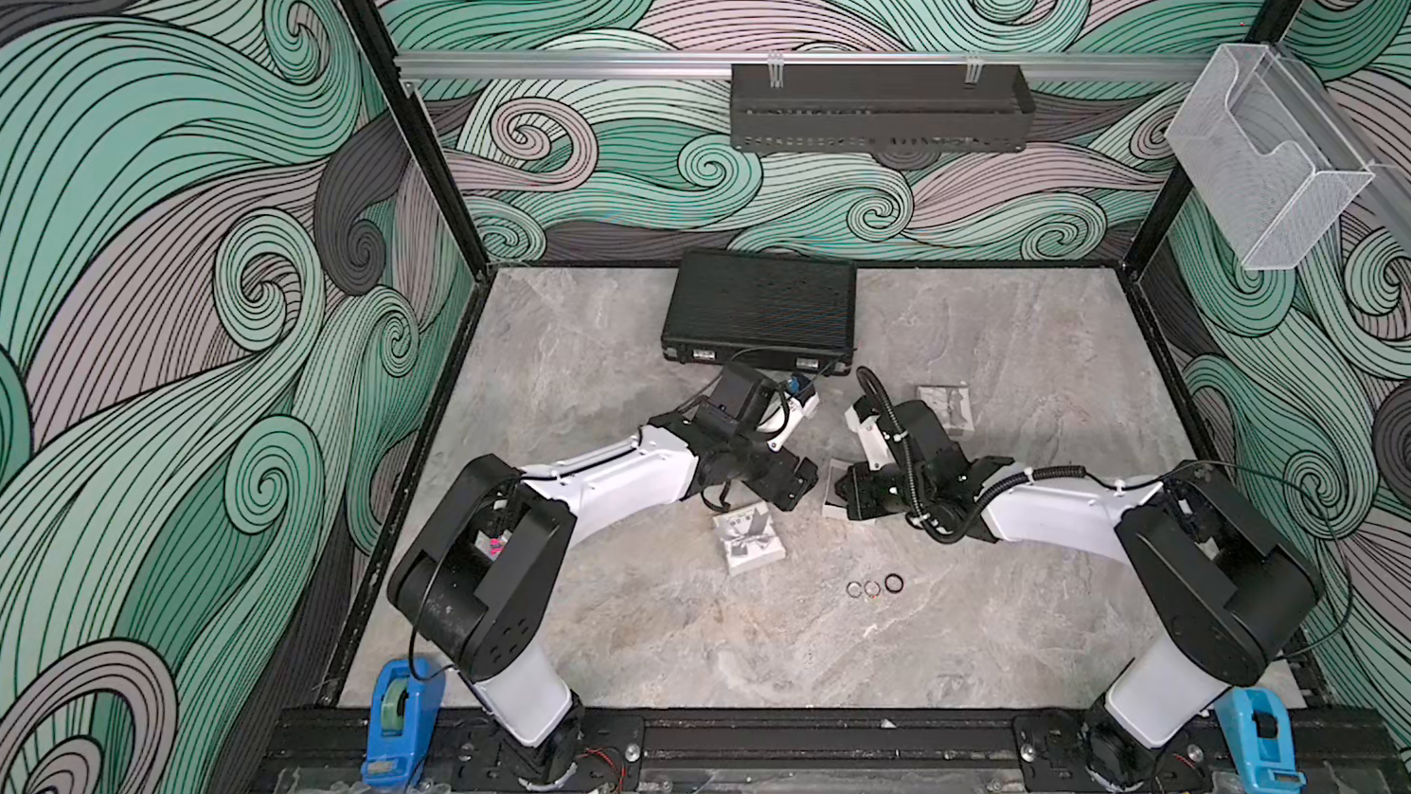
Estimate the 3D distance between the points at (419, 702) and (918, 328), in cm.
84.5
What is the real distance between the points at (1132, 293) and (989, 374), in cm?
38.3
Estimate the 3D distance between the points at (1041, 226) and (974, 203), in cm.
13.9
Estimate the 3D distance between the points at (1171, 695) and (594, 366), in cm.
84.9
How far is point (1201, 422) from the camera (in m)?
1.085
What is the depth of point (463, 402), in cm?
105.7
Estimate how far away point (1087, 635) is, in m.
0.832
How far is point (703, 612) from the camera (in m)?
0.851
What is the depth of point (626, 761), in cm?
74.1
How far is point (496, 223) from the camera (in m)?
1.218
